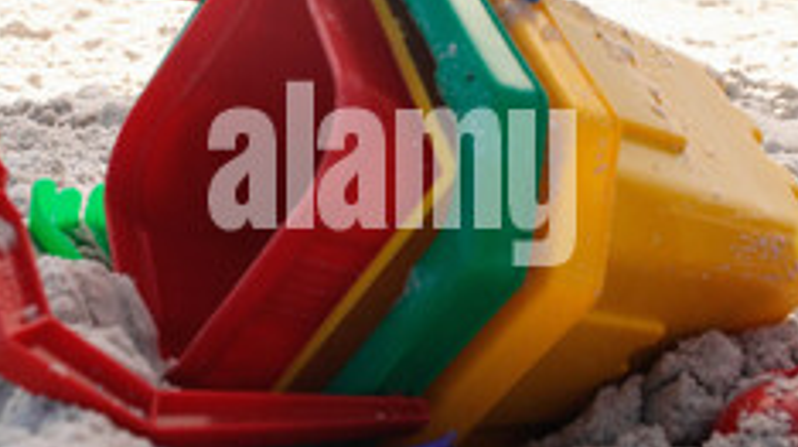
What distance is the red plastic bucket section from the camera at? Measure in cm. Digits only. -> 74.7
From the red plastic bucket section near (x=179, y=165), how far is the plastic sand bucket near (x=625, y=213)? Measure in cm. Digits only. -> 17.4
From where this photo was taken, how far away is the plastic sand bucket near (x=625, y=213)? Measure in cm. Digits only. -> 68.6
